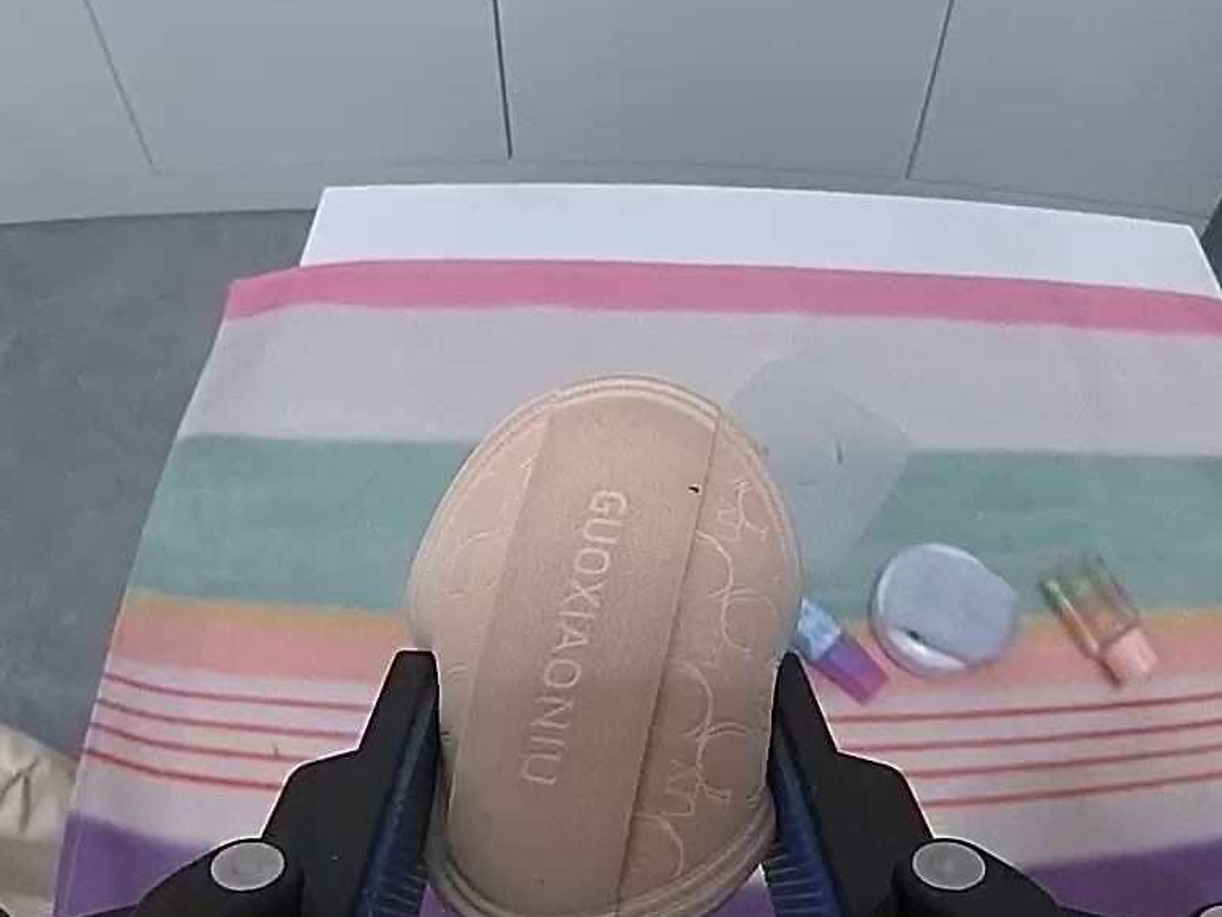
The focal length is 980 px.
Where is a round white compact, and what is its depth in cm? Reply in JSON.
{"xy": [944, 612], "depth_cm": 36.6}
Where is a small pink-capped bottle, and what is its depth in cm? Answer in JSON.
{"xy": [1102, 620], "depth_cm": 37.9}
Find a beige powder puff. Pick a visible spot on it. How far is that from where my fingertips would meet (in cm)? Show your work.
Where the fingertips would meet: at (584, 693), depth ≈ 13.1 cm
Beige powder puff: at (604, 636), depth ≈ 10.9 cm
Forward = object depth - fingertip depth = 10.9 - 13.1 = -2.2 cm
Right of the fingertips ≈ 0.2 cm
Down from the fingertips ≈ -1.2 cm
Total distance = √(forward² + right² + down²) = √((-2.2)² + 0.2² + (-1.2)²) = 2.5 cm
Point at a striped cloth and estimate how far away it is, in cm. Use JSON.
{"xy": [305, 519], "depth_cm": 42.4}
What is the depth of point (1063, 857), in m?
0.33
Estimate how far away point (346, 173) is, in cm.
113.1
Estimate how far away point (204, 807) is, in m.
0.35
